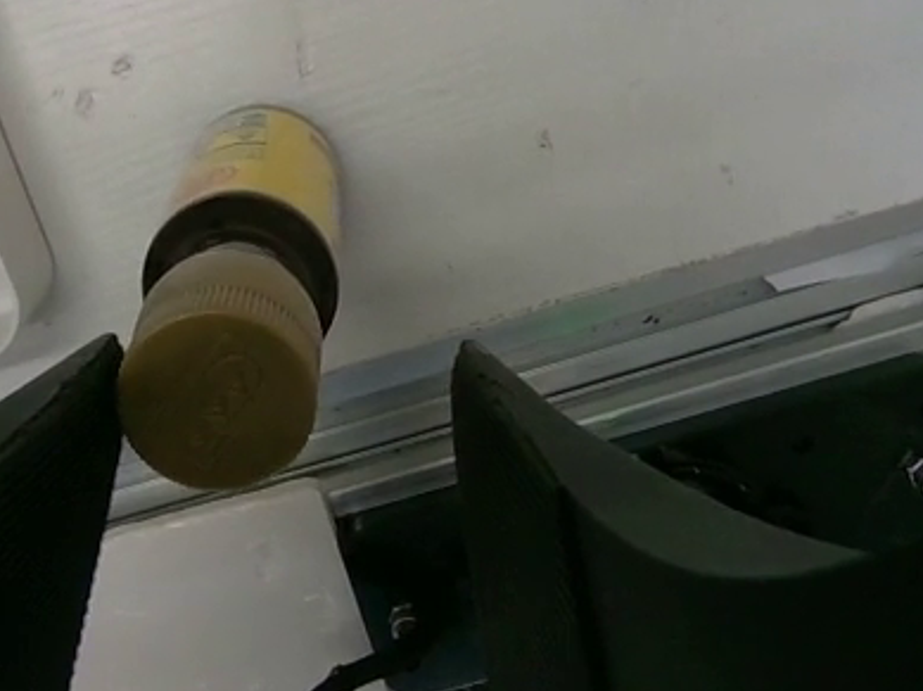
Operator: I'm about to grab the cap located at x=224, y=352. How wide is it?
[A] 26 millimetres
[B] 14 millimetres
Robot: A
